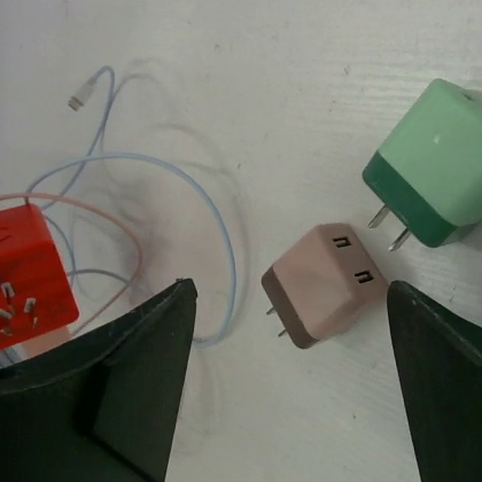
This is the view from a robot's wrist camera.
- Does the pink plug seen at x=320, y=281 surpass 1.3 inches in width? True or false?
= true
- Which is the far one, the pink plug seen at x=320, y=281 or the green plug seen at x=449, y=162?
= pink plug
